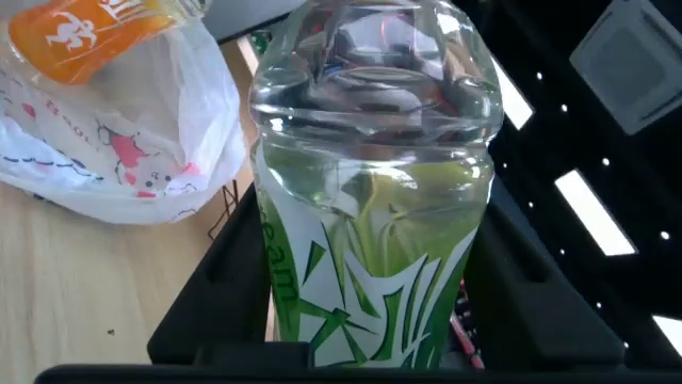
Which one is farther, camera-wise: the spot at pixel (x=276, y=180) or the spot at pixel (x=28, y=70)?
the spot at pixel (x=28, y=70)
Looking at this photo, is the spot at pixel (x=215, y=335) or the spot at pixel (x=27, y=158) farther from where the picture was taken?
the spot at pixel (x=27, y=158)
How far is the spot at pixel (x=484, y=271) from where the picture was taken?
about 3.7 in
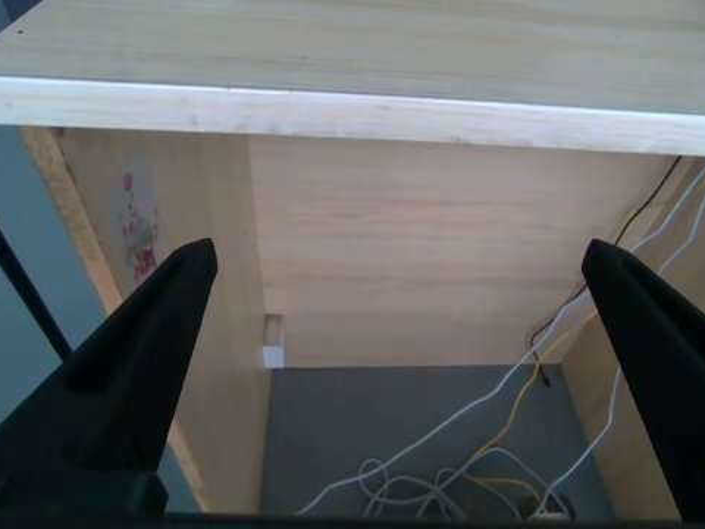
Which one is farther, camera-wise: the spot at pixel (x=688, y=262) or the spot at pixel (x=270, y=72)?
the spot at pixel (x=688, y=262)
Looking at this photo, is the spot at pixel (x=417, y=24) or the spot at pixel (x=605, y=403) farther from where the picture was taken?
the spot at pixel (x=605, y=403)
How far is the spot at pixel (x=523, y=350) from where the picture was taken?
about 45.6 in
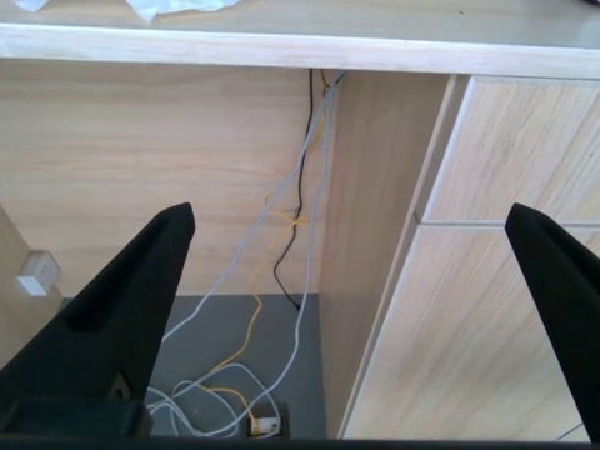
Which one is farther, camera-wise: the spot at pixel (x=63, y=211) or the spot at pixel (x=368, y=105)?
the spot at pixel (x=63, y=211)
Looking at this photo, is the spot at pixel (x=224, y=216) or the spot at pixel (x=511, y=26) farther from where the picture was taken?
the spot at pixel (x=224, y=216)
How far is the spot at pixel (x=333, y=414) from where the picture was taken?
about 33.0 in
